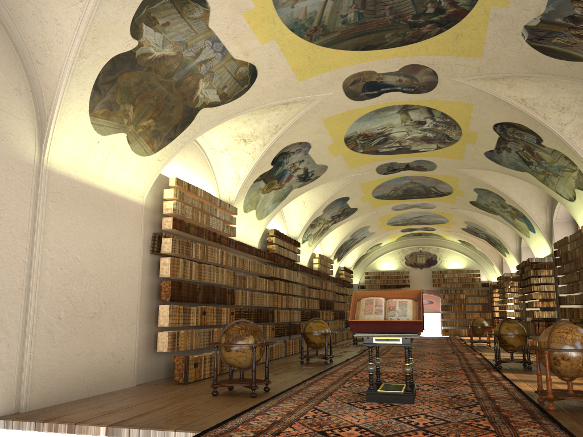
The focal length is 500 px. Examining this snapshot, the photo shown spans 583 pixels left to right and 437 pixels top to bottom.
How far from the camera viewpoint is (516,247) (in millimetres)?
28152

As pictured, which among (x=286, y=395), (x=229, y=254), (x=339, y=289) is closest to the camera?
(x=286, y=395)

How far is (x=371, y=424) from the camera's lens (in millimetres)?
7022

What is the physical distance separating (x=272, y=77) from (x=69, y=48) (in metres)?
4.92

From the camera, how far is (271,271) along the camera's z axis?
1879 cm

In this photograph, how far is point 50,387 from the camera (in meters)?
8.59

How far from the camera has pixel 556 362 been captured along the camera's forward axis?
823 centimetres

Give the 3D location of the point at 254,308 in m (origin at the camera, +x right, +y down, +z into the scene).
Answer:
(-1.25, 2.74, 17.24)

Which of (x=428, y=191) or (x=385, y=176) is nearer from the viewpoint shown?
(x=385, y=176)

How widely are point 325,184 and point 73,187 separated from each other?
522 inches

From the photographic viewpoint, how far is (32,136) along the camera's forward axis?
8579 millimetres

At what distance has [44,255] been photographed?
338 inches

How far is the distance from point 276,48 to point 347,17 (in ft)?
5.29

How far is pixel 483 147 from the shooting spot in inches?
659

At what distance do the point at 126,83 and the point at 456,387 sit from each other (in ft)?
29.5

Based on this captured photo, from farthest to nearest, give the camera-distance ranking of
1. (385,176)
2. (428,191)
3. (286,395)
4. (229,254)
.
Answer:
1. (428,191)
2. (385,176)
3. (229,254)
4. (286,395)

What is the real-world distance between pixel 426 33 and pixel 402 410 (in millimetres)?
7644

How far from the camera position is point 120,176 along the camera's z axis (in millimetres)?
10711

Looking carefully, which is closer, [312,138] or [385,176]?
[312,138]

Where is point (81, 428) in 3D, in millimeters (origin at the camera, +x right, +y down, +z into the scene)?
(-2974, 2832, 7137)

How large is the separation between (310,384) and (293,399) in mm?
1910

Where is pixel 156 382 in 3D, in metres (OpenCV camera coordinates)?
(-3.12, 3.55, 11.66)

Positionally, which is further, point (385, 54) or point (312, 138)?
point (312, 138)
